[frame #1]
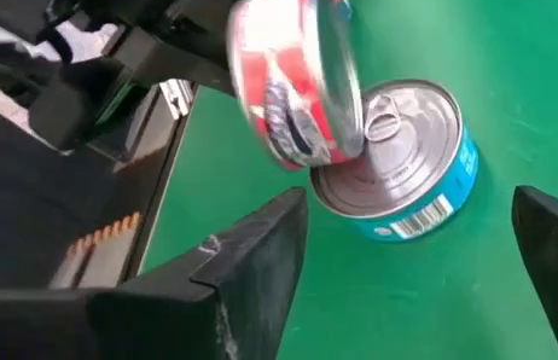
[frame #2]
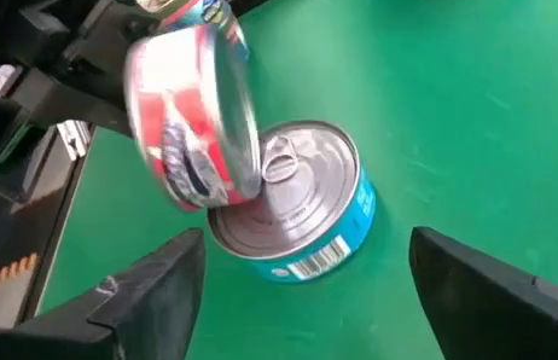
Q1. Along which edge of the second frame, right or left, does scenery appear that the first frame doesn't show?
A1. right

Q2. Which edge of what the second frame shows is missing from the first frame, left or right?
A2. right

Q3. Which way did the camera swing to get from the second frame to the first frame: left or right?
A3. left

